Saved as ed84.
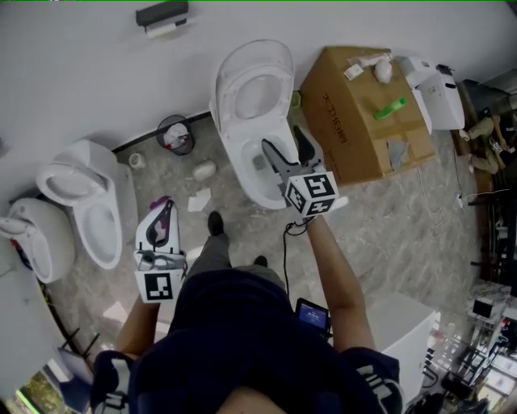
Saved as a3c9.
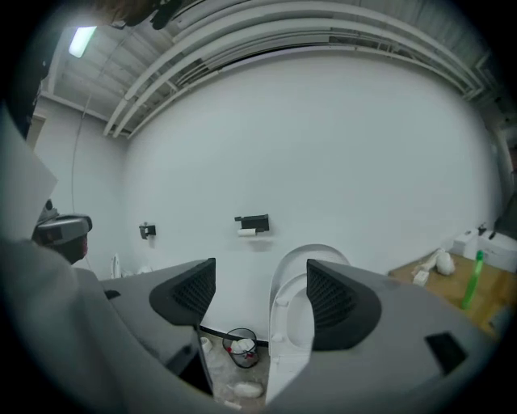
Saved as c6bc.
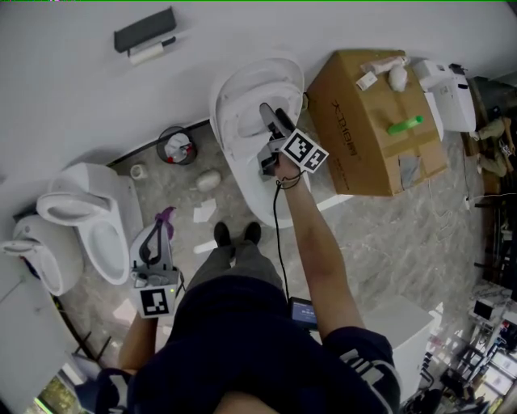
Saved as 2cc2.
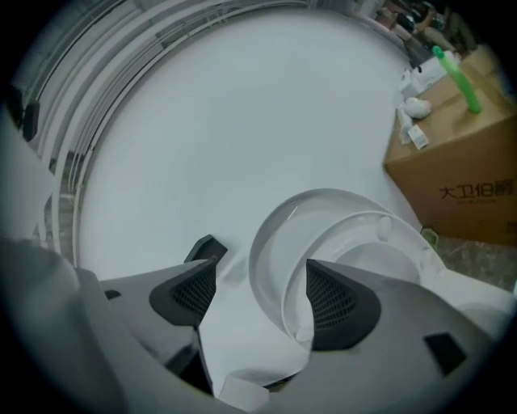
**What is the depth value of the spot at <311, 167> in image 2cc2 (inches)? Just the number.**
18.9

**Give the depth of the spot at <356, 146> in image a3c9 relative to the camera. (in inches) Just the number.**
24.2

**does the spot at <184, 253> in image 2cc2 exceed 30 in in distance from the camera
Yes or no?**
no

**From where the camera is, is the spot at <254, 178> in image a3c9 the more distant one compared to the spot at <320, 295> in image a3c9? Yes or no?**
yes

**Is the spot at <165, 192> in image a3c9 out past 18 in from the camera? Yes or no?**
yes

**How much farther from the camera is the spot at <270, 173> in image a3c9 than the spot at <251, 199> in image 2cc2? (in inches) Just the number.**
10.1

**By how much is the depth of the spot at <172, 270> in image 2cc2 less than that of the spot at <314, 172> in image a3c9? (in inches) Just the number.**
24.4

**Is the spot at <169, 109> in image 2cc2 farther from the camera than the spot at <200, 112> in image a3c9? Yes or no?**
no

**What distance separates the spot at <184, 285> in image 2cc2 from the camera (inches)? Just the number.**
1.9

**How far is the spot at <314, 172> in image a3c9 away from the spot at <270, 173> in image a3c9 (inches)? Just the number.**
10.6

